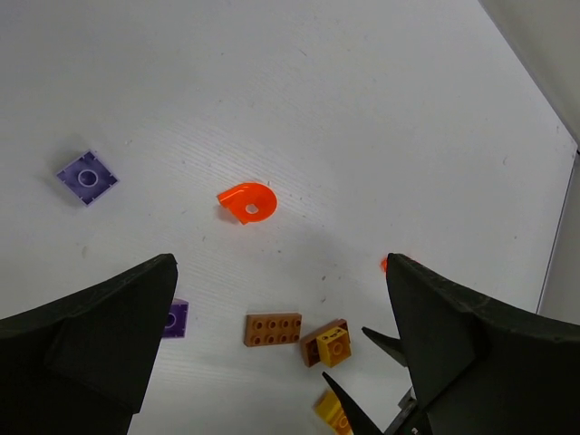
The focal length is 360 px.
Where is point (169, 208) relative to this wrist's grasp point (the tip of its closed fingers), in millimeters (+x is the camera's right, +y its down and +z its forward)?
(-105, -29, 169)

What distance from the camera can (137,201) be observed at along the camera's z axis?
30.3cm

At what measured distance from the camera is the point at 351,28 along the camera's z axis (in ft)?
1.364

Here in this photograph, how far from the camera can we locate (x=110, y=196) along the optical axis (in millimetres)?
291

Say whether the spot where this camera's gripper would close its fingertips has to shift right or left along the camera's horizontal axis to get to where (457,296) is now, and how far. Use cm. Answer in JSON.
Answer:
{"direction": "right", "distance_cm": 5.0}

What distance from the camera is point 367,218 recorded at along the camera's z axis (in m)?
0.450

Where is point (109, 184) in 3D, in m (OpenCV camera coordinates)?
(-0.142, -0.030, 0.273)

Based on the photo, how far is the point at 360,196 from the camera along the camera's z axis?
0.441 meters

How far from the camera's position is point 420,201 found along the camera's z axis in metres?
0.504

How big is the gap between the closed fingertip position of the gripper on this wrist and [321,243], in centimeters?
26.8

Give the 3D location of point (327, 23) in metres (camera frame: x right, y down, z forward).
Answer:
(0.039, -0.225, 0.397)

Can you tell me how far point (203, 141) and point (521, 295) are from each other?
68.1 centimetres

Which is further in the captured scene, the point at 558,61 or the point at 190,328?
the point at 558,61

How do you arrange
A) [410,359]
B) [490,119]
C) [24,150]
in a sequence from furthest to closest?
1. [490,119]
2. [24,150]
3. [410,359]

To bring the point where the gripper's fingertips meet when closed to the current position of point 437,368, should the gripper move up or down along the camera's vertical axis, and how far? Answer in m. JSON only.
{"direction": "down", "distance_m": 0.024}

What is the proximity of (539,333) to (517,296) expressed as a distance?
2.439 feet

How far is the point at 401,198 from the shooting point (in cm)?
48.2

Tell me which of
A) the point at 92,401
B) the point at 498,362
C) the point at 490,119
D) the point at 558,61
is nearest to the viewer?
the point at 498,362

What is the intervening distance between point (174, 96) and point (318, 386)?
357 millimetres

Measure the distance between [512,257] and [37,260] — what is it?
0.725m

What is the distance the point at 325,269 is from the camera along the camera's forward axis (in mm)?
420

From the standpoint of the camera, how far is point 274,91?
367 mm

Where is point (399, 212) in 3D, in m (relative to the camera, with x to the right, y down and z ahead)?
(0.145, -0.014, 0.481)

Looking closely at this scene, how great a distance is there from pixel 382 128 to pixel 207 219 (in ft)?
0.843

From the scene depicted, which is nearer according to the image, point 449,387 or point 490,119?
point 449,387

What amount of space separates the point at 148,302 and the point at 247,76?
28.5cm

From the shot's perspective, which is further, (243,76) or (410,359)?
(243,76)
